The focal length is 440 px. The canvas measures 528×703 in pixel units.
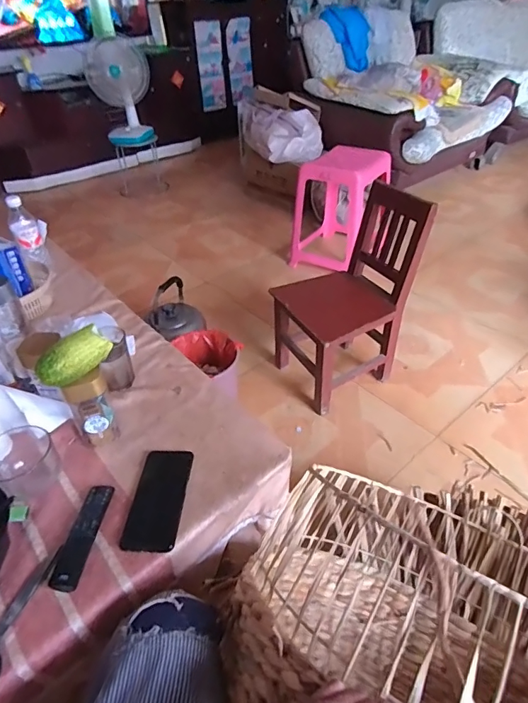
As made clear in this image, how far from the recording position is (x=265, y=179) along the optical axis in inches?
98.48

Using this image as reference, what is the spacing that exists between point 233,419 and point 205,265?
137.9 centimetres

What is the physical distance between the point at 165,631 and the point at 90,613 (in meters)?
0.121

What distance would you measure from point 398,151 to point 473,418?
150.4 centimetres

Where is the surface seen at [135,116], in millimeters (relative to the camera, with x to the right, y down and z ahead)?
(-752, -1378, 2556)

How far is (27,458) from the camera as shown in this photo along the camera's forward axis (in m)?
0.707

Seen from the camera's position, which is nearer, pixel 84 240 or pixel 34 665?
pixel 34 665

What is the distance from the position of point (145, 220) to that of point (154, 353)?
5.790ft

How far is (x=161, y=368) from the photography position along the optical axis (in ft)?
2.892

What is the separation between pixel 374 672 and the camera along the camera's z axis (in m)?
0.784

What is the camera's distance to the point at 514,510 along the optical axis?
2.716ft

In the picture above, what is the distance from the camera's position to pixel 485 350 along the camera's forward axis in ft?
4.958

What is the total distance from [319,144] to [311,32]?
597mm

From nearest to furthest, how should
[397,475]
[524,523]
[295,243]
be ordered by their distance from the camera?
[524,523] < [397,475] < [295,243]

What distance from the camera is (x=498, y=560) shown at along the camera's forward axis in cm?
78.2

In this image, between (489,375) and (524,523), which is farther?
(489,375)

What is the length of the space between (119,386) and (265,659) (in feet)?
1.745

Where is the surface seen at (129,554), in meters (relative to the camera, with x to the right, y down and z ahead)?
(-0.180, 0.272, 0.585)

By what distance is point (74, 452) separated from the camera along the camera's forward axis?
28.53 inches

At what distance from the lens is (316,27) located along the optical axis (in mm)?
2304

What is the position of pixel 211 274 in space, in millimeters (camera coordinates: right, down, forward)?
(-238, -349, 1968)

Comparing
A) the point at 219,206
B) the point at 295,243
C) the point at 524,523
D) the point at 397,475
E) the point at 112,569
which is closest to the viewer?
the point at 112,569
